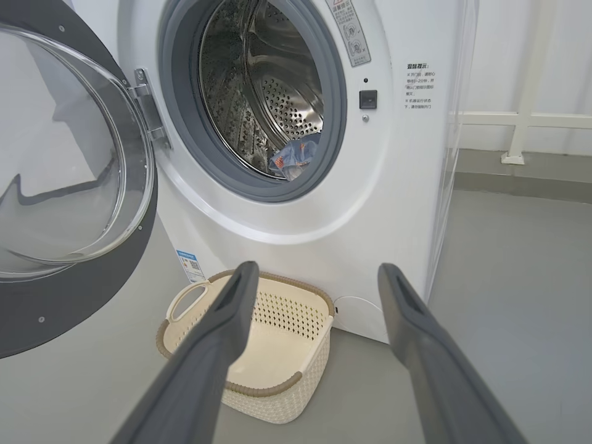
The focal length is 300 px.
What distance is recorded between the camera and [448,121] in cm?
32.0

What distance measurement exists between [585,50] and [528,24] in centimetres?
20.7

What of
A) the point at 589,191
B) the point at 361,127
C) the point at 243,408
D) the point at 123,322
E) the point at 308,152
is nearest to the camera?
the point at 361,127

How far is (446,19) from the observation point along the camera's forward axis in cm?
27.2

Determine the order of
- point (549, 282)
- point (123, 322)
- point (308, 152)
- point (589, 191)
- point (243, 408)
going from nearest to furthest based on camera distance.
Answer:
1. point (243, 408)
2. point (308, 152)
3. point (549, 282)
4. point (123, 322)
5. point (589, 191)

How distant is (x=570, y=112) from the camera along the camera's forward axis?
35.97 inches

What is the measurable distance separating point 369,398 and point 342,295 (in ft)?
0.56

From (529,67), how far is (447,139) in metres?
0.81

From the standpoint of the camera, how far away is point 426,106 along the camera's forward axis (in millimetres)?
316

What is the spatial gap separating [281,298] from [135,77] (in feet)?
1.53

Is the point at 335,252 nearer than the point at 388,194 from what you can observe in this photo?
No

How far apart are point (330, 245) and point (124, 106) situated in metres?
0.39

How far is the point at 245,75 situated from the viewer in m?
0.69

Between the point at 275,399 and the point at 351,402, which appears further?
the point at 351,402

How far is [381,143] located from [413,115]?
57mm

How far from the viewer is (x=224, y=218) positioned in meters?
0.59

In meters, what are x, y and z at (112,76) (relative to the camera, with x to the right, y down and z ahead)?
(-0.266, -0.211, 0.442)

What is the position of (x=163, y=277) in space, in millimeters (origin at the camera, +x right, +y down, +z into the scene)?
(-369, 158, 861)

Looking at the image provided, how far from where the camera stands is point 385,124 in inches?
14.17

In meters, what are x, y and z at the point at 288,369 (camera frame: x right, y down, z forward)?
(-0.013, 0.273, 0.557)

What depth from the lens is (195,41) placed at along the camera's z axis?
1.528 ft

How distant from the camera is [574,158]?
39.07 inches
